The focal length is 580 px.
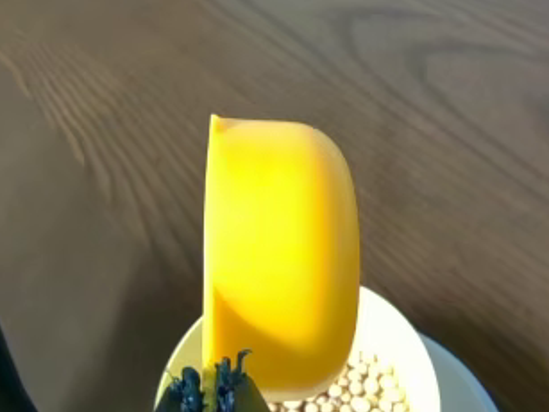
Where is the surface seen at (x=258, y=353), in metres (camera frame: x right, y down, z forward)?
(-0.003, 0.028, 0.108)

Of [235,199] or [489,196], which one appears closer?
[235,199]

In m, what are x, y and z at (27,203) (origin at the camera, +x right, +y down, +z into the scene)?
(-0.222, -0.003, 0.497)

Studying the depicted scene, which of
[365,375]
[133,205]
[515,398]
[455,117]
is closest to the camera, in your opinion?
[365,375]

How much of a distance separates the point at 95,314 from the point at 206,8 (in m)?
0.344

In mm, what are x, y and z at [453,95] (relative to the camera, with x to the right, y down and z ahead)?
(120, -75, 418)

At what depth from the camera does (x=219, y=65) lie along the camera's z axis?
526 millimetres

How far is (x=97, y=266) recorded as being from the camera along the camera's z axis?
1.397ft

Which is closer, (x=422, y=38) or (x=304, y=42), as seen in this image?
(x=422, y=38)

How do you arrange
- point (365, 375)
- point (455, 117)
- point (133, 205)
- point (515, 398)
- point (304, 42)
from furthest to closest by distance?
point (304, 42)
point (133, 205)
point (455, 117)
point (515, 398)
point (365, 375)

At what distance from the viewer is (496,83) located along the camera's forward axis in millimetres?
413

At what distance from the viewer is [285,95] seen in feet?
1.554

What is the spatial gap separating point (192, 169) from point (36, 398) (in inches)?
8.00

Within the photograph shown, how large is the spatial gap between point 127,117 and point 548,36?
336 mm

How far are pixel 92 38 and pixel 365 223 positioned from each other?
16.51 inches

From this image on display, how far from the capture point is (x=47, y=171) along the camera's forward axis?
0.518 metres

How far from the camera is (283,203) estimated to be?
112 mm

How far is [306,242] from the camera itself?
0.110 metres

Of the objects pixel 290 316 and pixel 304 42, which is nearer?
pixel 290 316

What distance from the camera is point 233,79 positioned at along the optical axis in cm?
50.8

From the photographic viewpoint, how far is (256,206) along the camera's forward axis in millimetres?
111

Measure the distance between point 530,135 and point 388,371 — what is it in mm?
192

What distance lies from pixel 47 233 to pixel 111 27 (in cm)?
28.1
